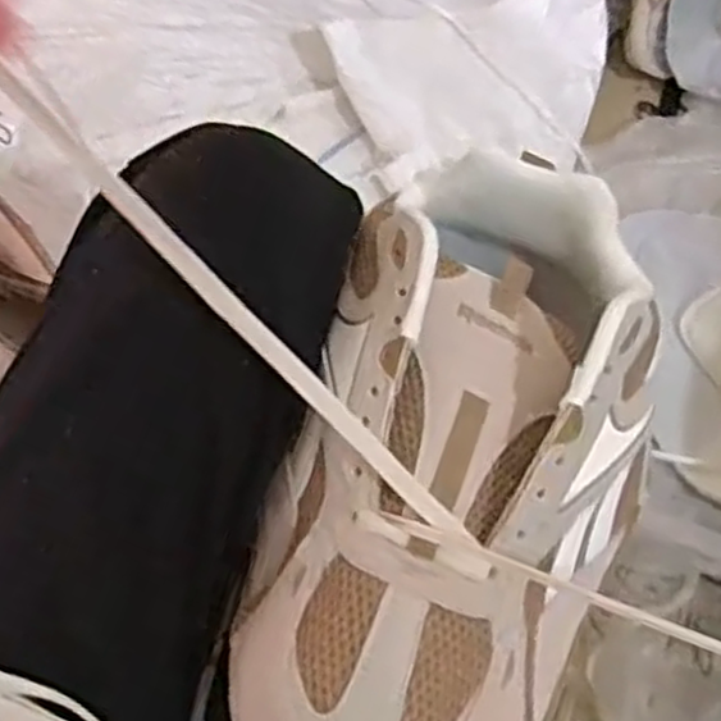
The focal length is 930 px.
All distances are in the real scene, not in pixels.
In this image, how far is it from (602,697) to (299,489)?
16.07 inches

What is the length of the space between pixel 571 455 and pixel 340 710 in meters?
0.119

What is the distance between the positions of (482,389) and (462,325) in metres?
0.026

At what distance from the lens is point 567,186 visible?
0.406m

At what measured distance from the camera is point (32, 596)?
33.9 cm

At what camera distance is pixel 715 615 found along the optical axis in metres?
0.722

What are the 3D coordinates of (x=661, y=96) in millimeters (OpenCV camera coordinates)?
(280, -247, 863)

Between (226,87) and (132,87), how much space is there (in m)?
0.077

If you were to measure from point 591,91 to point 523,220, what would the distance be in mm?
442

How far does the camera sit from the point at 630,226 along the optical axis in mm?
757

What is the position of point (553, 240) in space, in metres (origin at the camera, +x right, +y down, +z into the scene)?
(0.086, -0.055, 0.420)

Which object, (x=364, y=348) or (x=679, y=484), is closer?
(x=364, y=348)

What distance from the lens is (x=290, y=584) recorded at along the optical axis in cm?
36.0

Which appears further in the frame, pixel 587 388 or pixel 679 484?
pixel 679 484

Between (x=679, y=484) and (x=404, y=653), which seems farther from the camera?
(x=679, y=484)

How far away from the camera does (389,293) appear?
363 mm

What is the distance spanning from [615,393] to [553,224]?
0.300 feet

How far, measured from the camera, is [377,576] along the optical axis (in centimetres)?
34.1

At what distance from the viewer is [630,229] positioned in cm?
75.8

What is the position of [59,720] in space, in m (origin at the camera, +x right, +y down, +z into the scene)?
(-0.103, 0.120, 0.331)

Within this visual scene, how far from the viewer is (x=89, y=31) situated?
2.312 ft
